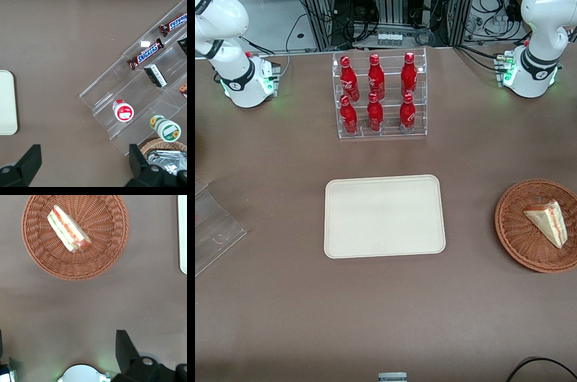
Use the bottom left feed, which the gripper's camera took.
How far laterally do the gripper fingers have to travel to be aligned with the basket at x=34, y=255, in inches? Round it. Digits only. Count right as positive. -4
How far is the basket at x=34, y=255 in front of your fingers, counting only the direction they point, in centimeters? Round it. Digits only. 40
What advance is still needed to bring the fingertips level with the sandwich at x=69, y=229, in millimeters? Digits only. 338
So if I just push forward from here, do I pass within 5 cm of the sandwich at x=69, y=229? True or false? False
